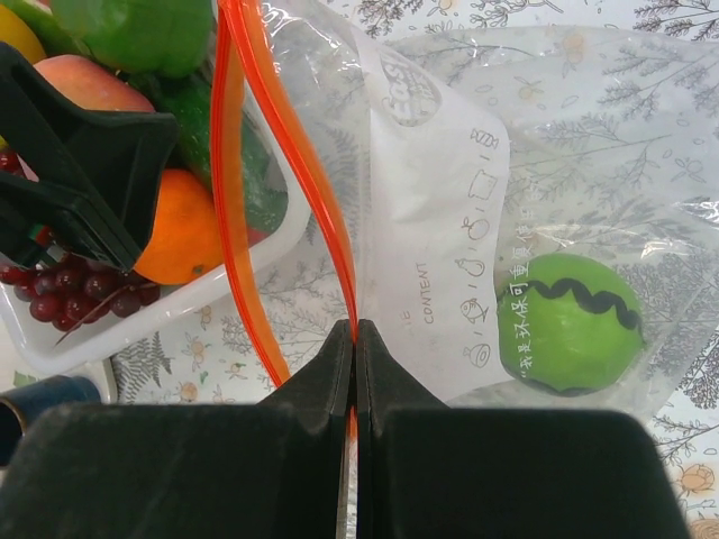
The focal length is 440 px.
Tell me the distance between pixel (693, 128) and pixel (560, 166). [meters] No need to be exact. 0.08 m
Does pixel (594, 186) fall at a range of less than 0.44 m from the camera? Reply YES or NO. YES
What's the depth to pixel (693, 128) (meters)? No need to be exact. 0.28 m
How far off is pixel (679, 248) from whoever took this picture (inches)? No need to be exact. 11 in
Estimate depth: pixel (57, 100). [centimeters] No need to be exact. 14 cm
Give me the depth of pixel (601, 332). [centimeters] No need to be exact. 23 cm
